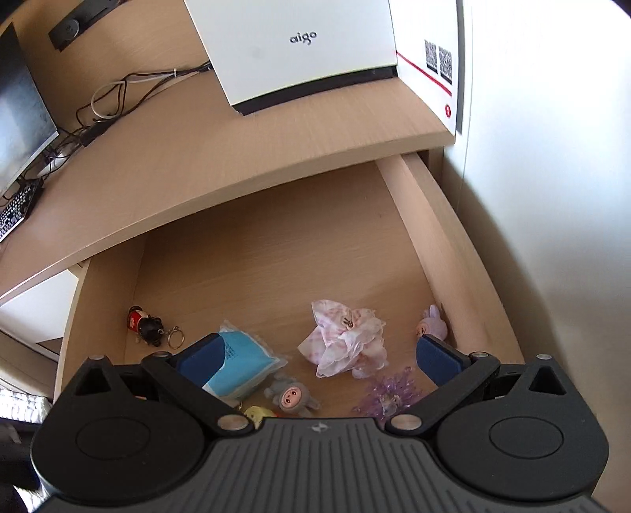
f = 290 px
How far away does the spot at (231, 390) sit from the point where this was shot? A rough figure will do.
9 in.
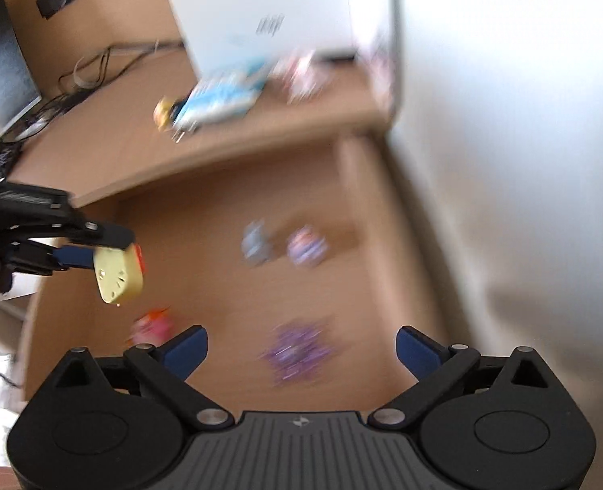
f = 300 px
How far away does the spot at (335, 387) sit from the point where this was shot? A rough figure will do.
10 in.
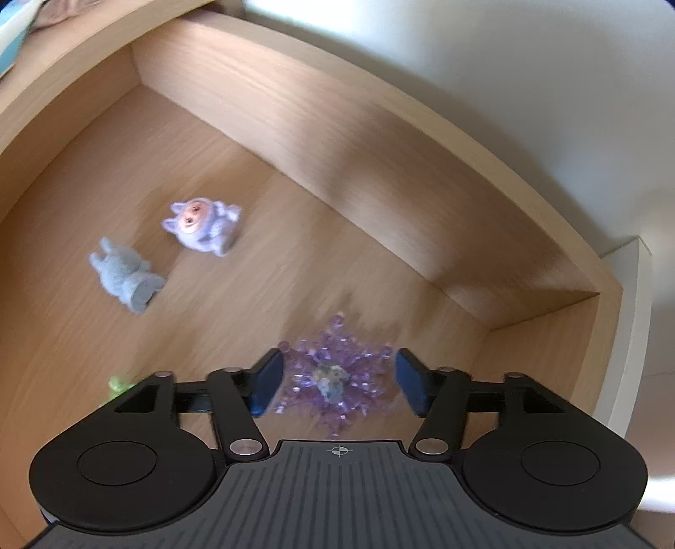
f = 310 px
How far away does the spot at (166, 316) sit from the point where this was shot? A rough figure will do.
6 in.
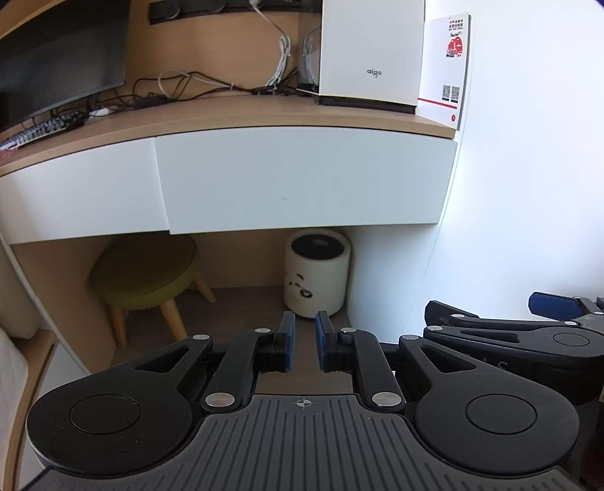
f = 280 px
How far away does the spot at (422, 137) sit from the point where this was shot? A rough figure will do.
16 in.
